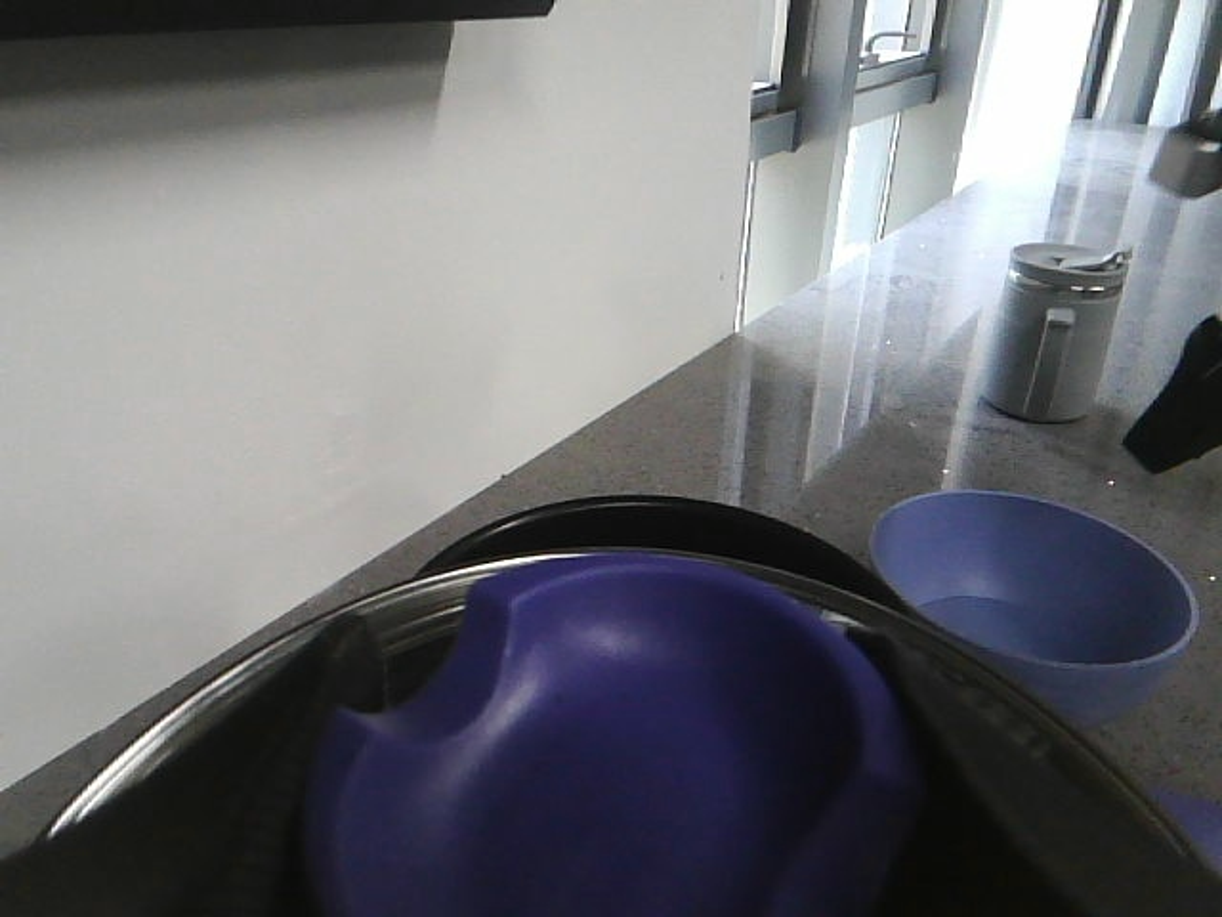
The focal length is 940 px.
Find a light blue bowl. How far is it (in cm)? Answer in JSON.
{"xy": [1054, 593], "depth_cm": 51.1}
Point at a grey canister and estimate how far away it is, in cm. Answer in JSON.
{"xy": [1054, 323], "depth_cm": 70.7}
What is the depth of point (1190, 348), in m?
0.42
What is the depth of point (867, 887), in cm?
8.5
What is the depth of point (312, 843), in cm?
8.3
